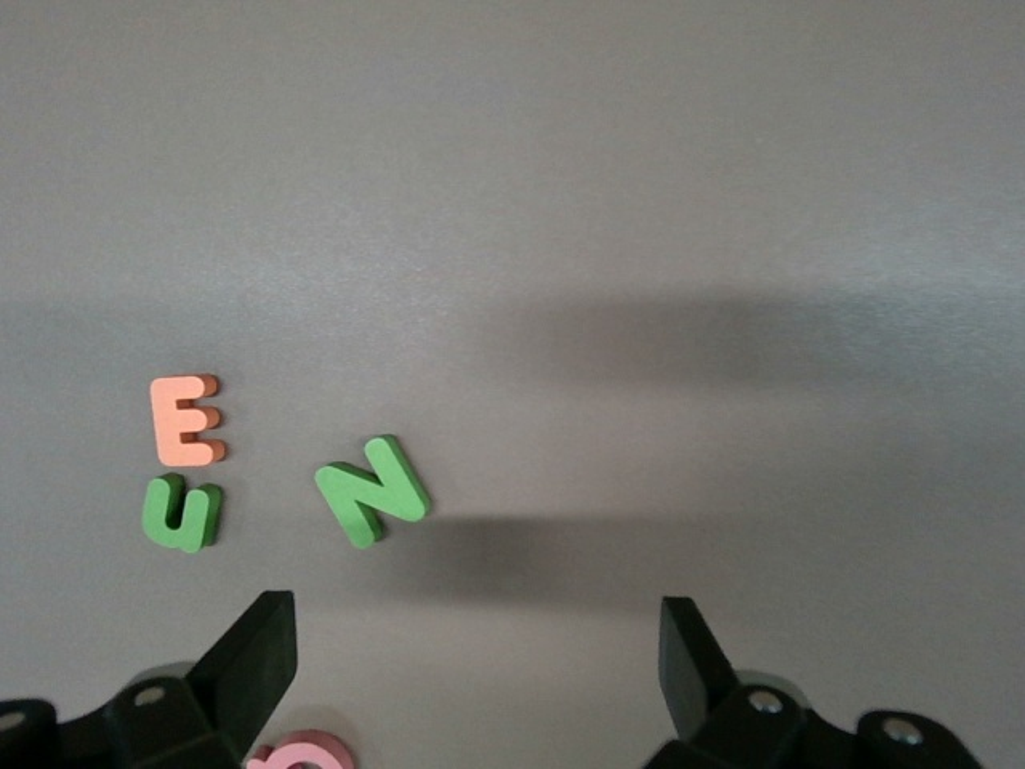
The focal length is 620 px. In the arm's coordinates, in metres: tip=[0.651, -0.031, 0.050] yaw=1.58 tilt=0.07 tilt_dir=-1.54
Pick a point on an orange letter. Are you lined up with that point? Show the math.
Orange letter: at (180, 420)
Where the gripper would land: (498, 555)
Error right in the picture ≈ -0.109 m
Error up in the picture ≈ 0.050 m
Picture right, in the arm's axes = (cos(yaw), sin(yaw)) = (cos(1.58), sin(1.58)) = (-0.009, 1.000)
Picture up, in the arm's axes = (-sin(yaw), cos(yaw)) = (-1.000, -0.009)
Move = error right × picture right + error up × picture up = -0.109 × (-0.009, 1.000) + 0.050 × (-1.000, -0.009) = (-0.049, -0.109) m
New position = tip + move = (0.651, -0.031) + (-0.049, -0.109) = (0.602, -0.140) m
Distance to move = √((-0.049)² + (-0.109)²) = 0.120 m
Lined up (within 0.02 m)? 0.120 ≥ 0.02, so no
